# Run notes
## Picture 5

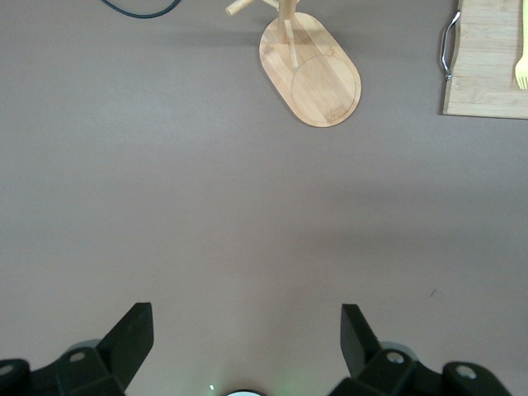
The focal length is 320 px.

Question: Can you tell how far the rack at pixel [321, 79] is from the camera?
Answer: 23.0in, roughly.

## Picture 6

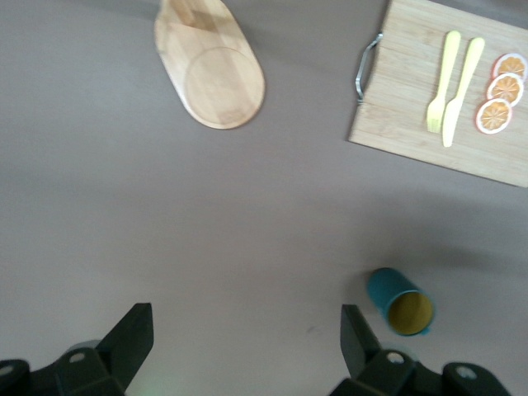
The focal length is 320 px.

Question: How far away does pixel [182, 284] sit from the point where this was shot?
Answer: Approximately 23.2in.

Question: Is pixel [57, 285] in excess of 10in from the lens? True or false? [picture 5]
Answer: True

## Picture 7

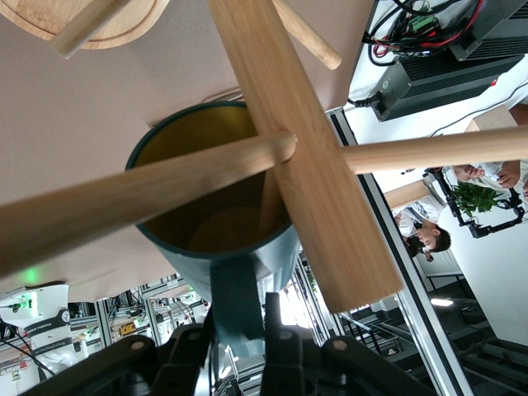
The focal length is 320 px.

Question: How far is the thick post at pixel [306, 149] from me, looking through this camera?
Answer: The camera is 3.9in from the thick post at pixel [306, 149].

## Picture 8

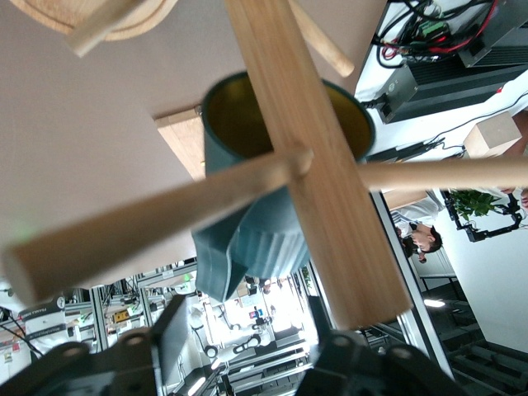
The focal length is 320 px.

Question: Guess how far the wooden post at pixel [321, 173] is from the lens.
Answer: Around 3.9in.

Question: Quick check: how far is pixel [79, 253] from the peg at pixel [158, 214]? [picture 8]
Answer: Approximately 0.7in.

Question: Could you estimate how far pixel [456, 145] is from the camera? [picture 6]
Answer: The depth is 21.2in.

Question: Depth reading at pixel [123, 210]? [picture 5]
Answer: It's roughly 25.3in from the lens.

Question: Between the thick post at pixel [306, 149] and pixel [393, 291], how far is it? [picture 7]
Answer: Approximately 1.9in.

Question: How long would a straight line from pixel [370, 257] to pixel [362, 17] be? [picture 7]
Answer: I'd say 16.6in.

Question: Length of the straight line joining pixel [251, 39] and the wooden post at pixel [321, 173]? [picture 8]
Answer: About 2.2in, straight-line.

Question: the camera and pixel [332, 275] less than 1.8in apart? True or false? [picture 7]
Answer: False

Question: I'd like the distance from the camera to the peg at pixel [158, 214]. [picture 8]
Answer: It's 2.8in away.

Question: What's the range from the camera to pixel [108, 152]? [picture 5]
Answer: Somewhere near 24.5in.

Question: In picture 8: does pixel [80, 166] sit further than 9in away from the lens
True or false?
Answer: True

